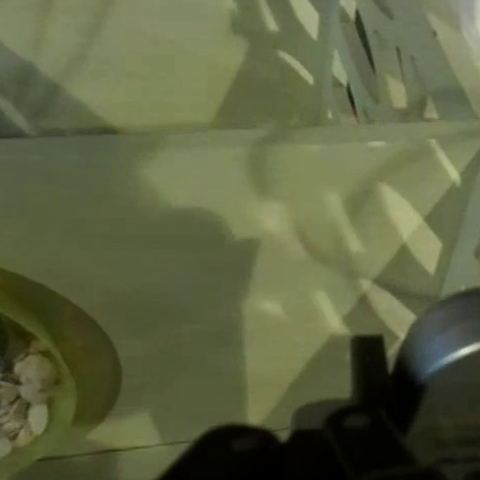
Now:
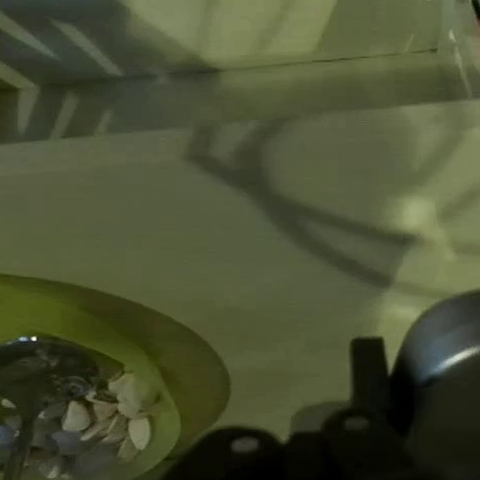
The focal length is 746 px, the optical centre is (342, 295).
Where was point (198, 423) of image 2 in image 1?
[93, 410]
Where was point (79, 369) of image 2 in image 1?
out of view
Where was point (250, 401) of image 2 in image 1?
[139, 389]
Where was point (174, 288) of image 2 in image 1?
[77, 273]
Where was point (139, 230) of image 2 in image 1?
[51, 217]
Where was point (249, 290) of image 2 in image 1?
[140, 279]
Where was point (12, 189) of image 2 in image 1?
out of view
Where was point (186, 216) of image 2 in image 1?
[90, 206]
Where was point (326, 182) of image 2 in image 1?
[202, 183]
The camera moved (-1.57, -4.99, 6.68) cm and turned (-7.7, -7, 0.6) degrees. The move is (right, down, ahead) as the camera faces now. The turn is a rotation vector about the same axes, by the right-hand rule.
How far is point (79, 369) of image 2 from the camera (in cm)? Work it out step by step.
In image 1: out of view, so can't triangulate
Estimated depth ≈ 27.7 cm
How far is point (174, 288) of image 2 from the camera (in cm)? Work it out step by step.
In image 1: (77, 273)
Lens distortion: small
Without the rotation = (77, 273) rotated by (7.7, 7, -0.6) degrees = (173, 176)
Disparity in y = 176 - 288 = -112 px
Pixels from centre = 176 - 295 = -119 px
Depth = (focal length × move down - pixels from centre × move ahead) / disparity = (746 × (-4.99) - (-119) × 6.68) / (-112) = (-3722.54 - (-794.92)) / (-112) = -2927.62 / (-112) = 26.1 cm
